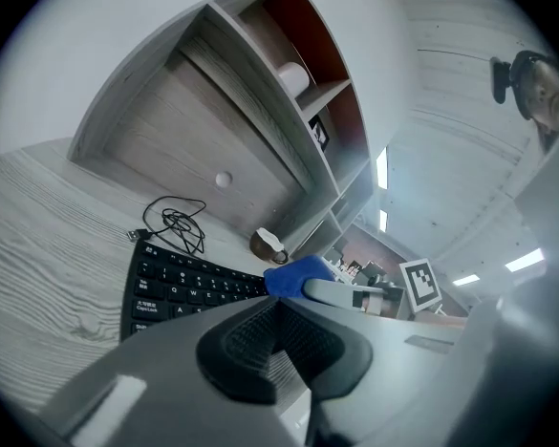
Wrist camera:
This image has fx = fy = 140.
| keyboard (x, y) | (178, 282) |
| which nearer the surface at (267, 126) vs the surface at (355, 261) | the surface at (267, 126) |
| pixel of the cloth | (292, 274) |
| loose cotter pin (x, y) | loose cotter pin not found |
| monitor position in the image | not in frame |
